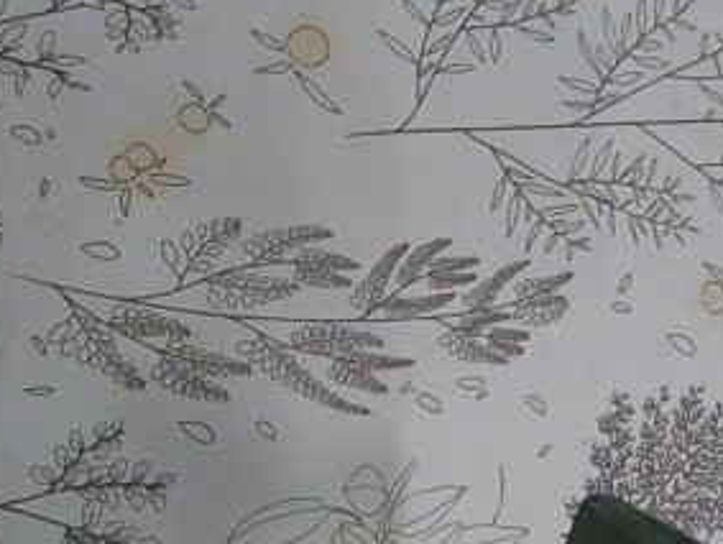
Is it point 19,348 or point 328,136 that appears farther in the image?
point 328,136

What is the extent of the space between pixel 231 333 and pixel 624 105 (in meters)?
0.103

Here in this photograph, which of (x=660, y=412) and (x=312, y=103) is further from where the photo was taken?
(x=660, y=412)

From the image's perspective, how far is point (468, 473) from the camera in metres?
0.200

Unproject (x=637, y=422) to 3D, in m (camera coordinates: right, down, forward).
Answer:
(0.060, 0.033, 0.217)

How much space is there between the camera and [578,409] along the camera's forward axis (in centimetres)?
21.2

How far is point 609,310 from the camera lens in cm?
21.8

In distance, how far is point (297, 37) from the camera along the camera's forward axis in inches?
7.76

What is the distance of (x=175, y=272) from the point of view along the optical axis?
0.182 m

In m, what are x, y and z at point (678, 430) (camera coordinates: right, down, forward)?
(0.070, 0.035, 0.222)

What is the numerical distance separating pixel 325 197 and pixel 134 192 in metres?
0.037

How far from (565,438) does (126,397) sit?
3.66 inches

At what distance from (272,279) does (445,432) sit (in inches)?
1.85

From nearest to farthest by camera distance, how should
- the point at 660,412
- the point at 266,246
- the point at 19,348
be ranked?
1. the point at 19,348
2. the point at 266,246
3. the point at 660,412

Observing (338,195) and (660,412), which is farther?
(660,412)

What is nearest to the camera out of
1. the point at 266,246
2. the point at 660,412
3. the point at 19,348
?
the point at 19,348

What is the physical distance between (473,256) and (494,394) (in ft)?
0.093

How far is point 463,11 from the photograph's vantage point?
213 millimetres

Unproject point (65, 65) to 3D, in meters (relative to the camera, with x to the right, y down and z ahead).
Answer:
(-0.053, -0.037, 0.179)

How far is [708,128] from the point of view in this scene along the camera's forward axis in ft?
0.769

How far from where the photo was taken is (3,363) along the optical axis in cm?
16.8

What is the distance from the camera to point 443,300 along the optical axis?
20.3cm

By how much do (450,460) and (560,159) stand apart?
6.9 cm
